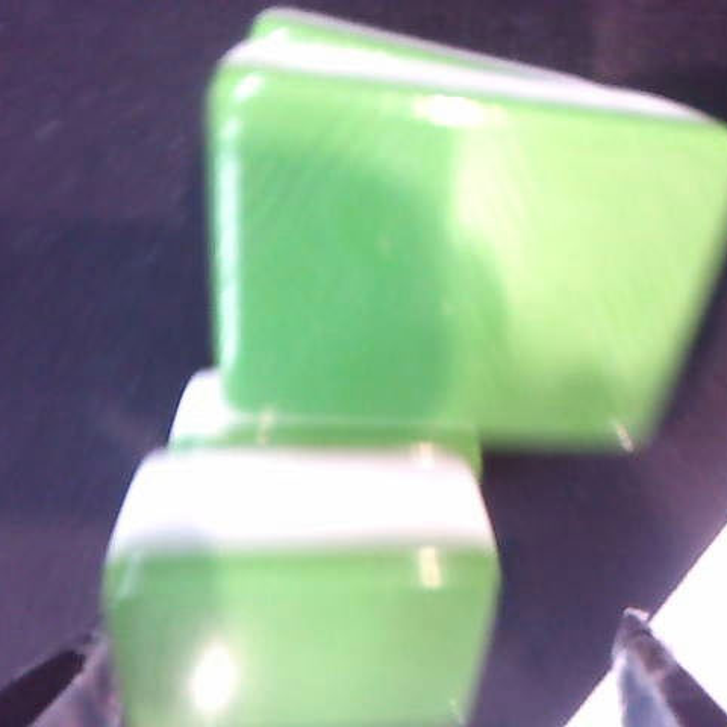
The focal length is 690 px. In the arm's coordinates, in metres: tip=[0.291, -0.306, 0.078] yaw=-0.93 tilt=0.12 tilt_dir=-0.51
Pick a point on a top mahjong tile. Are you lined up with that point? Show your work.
Top mahjong tile: pixel (303, 629)
Where the gripper would land: (368, 640)
Gap right in the image: about -0.007 m
Gap up in the image: about 0.012 m
Image right, in the arm's axes = (cos(yaw), sin(yaw)) = (cos(-0.93), sin(-0.93)) = (0.598, -0.802)
Image up, in the arm's axes = (-sin(yaw), cos(yaw)) = (0.802, 0.598)
Move = gap right * image right + gap up * image up = -0.007 * (0.598, -0.802) + 0.012 * (0.802, 0.598) = (0.005, 0.013) m
New position = tip + move = (0.291, -0.306) + (0.005, 0.013) = (0.296, -0.293) m
Distance to move = sqrt(0.005^2 + 0.013^2) = 0.014 m
Lined up (within 0.02 m)? 0.014 < 0.02, so yes
